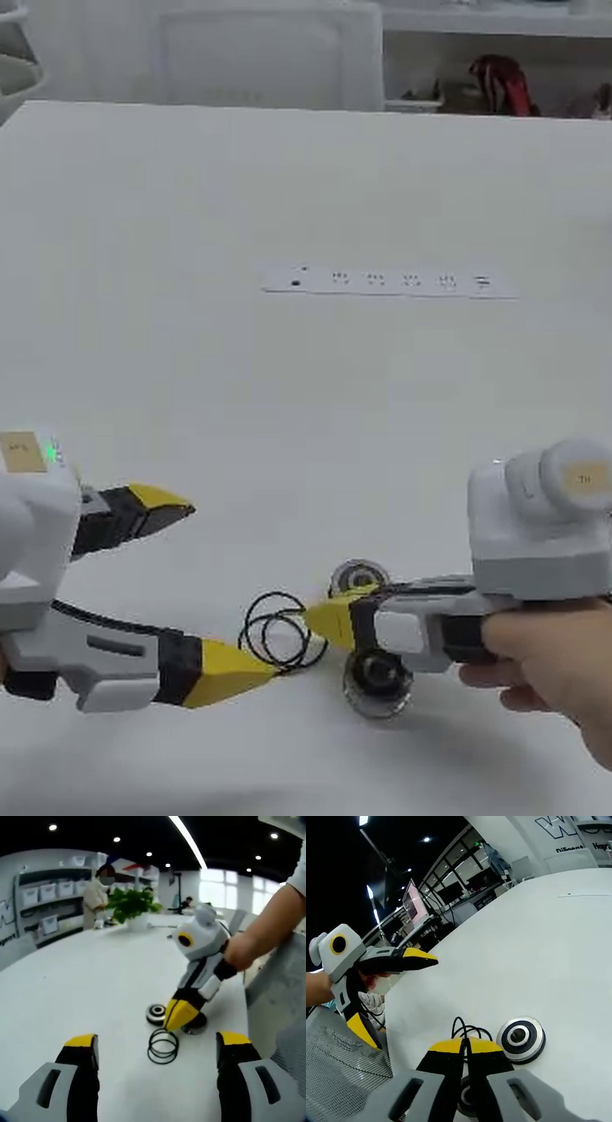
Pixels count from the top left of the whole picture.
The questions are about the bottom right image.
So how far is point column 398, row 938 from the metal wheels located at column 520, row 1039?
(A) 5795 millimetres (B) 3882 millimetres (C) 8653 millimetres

B

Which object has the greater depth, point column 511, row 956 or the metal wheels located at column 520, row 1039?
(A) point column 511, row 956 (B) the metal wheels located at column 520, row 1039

A

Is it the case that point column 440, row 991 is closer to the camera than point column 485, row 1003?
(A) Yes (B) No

B

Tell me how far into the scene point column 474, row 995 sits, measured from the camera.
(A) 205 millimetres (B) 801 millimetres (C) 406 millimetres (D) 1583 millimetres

A

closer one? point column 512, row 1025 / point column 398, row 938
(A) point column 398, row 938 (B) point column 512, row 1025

B

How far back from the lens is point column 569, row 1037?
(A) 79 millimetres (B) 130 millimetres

A

